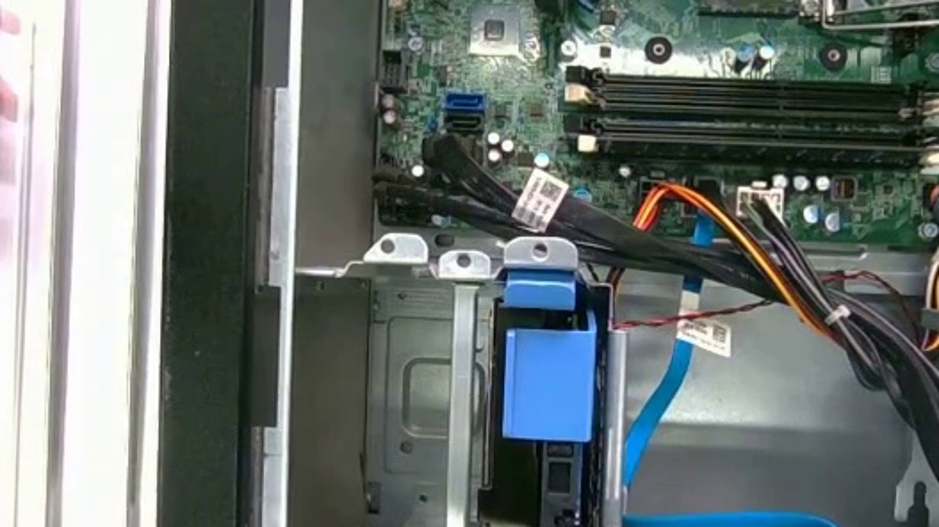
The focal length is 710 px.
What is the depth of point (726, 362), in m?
0.33
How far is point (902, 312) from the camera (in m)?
0.31
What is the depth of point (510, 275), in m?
0.17
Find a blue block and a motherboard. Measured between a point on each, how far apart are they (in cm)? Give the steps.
Blue block: at (549, 364), depth ≈ 16.9 cm
Motherboard: at (604, 16), depth ≈ 30.6 cm
Offset across the image ≈ 13.9 cm
Depth offset = 30.6 − 16.9 = 13.7 cm
Straight-line distance = √(offset across the image² + depth offset²) = √(13.9² + 13.7²) = 19.5 cm
